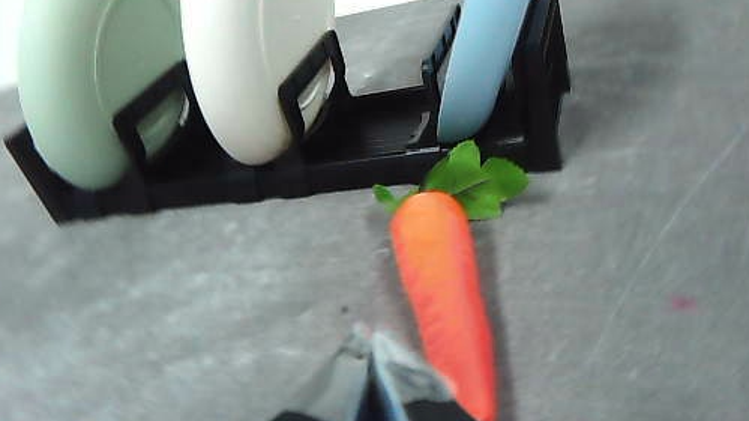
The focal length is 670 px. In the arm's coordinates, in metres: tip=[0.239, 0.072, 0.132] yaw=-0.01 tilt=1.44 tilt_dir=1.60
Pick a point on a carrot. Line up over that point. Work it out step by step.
Carrot: pixel (461, 190)
Where the gripper would land: below the picture
Gap right in the picture ~ 0.025 m
Gap up in the picture ~ 0.228 m
Picture right, in the arm's axes = (cos(yaw), sin(yaw)) = (cos(-0.01), sin(-0.01)) = (1.000, -0.010)
Picture up, in the arm's axes = (-sin(yaw), cos(yaw)) = (0.010, 1.000)
Move = gap right * picture right + gap up * picture up = 0.025 * (1.000, -0.010) + 0.228 * (0.010, 1.000) = (0.027, 0.228) m
New position = tip + move = (0.239, 0.072) + (0.027, 0.228) = (0.266, 0.300) m
Length of the move = sqrt(0.027**2 + 0.228**2) = 0.230 m
Lined up already (within 0.02 m)? 0.230 >= 0.02, so no
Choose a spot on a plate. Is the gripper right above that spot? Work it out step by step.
Plate: pixel (101, 9)
Where the gripper would land: below the picture
Gap right in the picture ~ -0.170 m
Gap up in the picture ~ 0.342 m
Picture right, in the arm's axes = (cos(yaw), sin(yaw)) = (cos(-0.01), sin(-0.01)) = (1.000, -0.010)
Picture up, in the arm's axes = (-sin(yaw), cos(yaw)) = (0.010, 1.000)
Move = gap right * picture right + gap up * picture up = -0.170 * (1.000, -0.010) + 0.342 * (0.010, 1.000) = (-0.167, 0.344) m
New position = tip + move = (0.239, 0.072) + (-0.167, 0.344) = (0.072, 0.416) m
Length of the move = sqrt((-0.167)**2 + 0.344**2) = 0.382 m
Lined up (within 0.02 m)? 0.382 >= 0.02, so no
